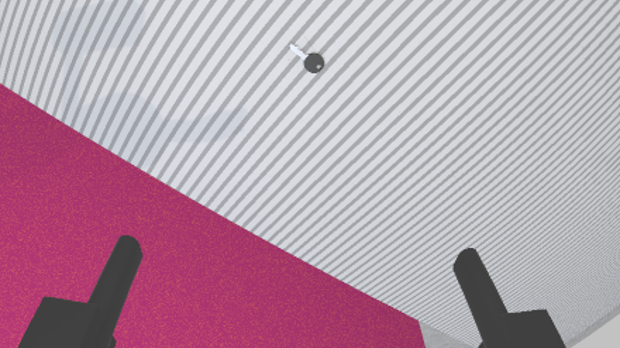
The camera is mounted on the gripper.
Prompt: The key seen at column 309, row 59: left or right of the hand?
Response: Right.

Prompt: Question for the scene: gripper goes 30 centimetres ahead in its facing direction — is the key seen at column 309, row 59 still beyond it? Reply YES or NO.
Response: NO.

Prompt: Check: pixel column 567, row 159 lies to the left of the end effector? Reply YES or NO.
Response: NO.

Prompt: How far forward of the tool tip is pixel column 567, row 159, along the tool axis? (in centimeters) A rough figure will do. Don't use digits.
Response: Twenty-five centimetres.

